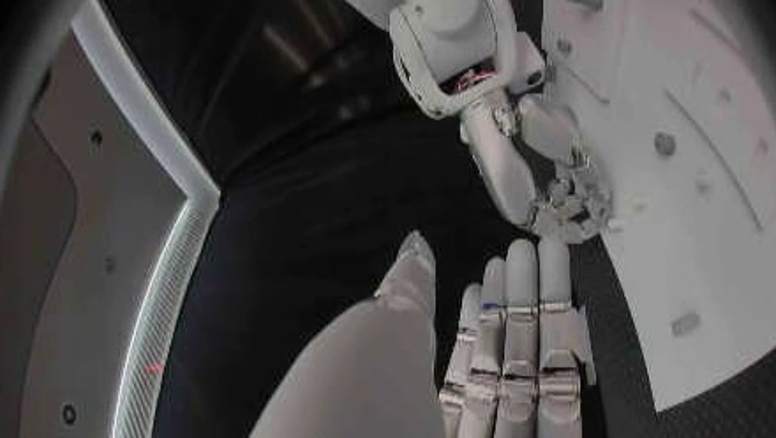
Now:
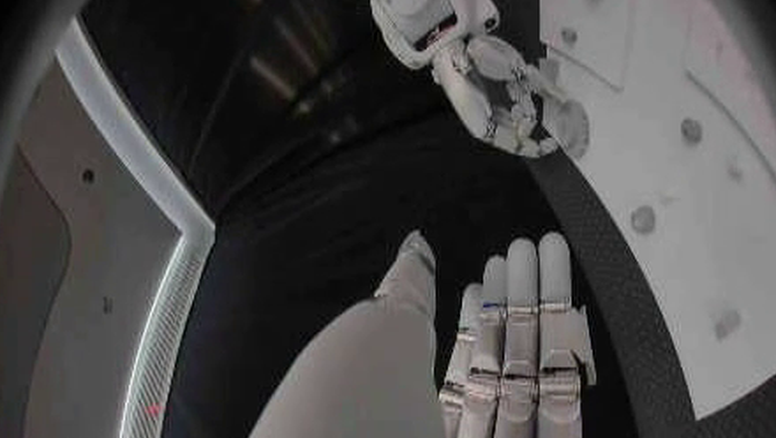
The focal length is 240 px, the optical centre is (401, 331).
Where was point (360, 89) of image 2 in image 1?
[373, 69]
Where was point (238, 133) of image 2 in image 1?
[249, 102]
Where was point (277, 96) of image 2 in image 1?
[290, 67]
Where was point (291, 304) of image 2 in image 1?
[294, 274]
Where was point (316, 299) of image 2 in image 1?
[319, 270]
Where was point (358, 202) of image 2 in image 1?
[365, 180]
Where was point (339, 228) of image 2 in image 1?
[344, 204]
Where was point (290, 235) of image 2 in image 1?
[295, 207]
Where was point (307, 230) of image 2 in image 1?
[313, 203]
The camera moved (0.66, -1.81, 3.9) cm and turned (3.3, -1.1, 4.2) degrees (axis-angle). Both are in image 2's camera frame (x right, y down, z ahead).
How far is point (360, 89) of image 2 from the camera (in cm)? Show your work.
Same point in image 1: (373, 69)
Lens distortion: too large to triangulate
Depth ≈ 110.1 cm
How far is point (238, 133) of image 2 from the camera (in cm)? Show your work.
Same point in image 1: (249, 102)
Lens distortion: too large to triangulate
Depth ≈ 107.2 cm
